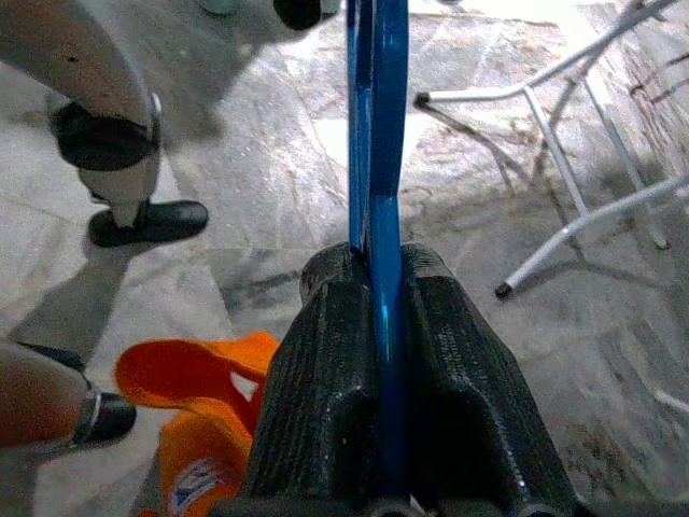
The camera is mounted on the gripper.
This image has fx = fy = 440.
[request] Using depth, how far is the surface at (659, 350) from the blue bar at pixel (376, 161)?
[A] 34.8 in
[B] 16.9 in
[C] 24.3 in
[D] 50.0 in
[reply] [D]
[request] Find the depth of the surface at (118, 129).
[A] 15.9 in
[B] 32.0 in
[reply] [A]
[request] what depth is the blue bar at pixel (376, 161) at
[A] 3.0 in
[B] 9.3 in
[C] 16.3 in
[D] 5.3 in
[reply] [A]
